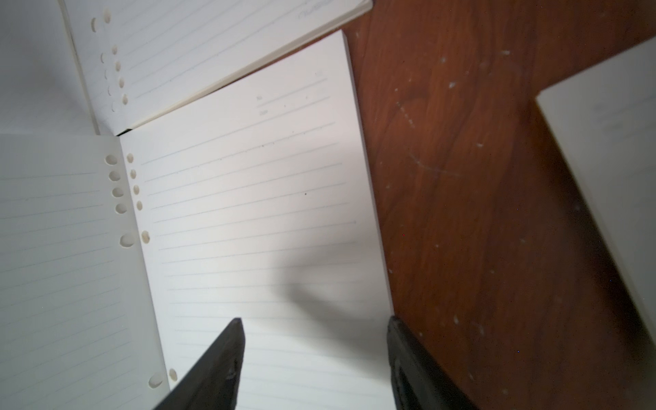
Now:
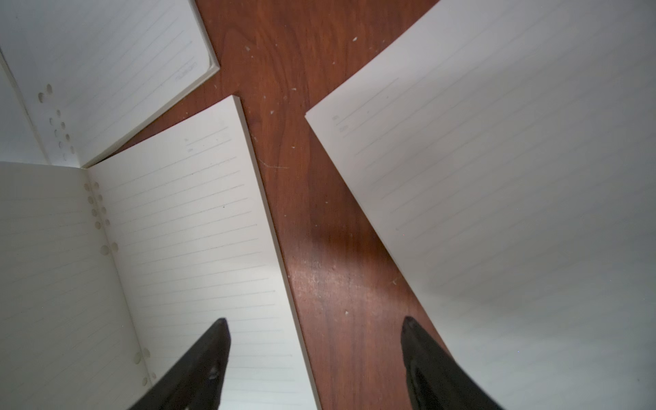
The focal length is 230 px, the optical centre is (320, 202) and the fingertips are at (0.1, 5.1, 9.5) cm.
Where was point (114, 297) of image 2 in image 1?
[140, 298]
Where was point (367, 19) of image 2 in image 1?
out of view
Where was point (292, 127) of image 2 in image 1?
[485, 113]
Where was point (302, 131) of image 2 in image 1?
[503, 122]
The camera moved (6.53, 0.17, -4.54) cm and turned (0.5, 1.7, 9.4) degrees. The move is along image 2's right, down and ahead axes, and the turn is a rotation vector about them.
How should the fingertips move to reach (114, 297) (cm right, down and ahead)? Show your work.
In image 1: (140, 298)
Lens distortion: small
Without the rotation = (140, 298) rotated by (-0.5, -1.7, -9.4) degrees = (147, 332)
Disparity in y = 332 − 297 = 35 px
Pixels from centre = 332 − 202 = 130 px
Depth = (focal length × move down − pixels from centre × move ahead) ÷ disparity = (230 × 0.17 − 130 × (-4.54)) ÷ 35 = (39.1 − (-590.2)) ÷ 35 = 629.3 ÷ 35 = 18.0 cm
Right of the camera ≈ -16.2 cm
Down from the camera ≈ 6.9 cm
From the fingertips = (right, down, depth) − fingertips = (-16.2, 6.9, 18.0) − (0.1, 5.1, 9.5) = (-16.3, 1.8, 8.5) cm
Between the fingers? no
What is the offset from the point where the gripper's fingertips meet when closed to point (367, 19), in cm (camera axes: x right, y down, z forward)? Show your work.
In image 1: out of view, so can't triangulate
Estimated depth ≈ 10.9 cm
Right of the camera ≈ 2.2 cm
Down from the camera ≈ -8.1 cm
From the fingertips = (right, down, depth) − fingertips = (2.2, -8.1, 10.9) − (0.1, 5.1, 9.5) = (2.1, -13.2, 1.4) cm
Between the fingers? no
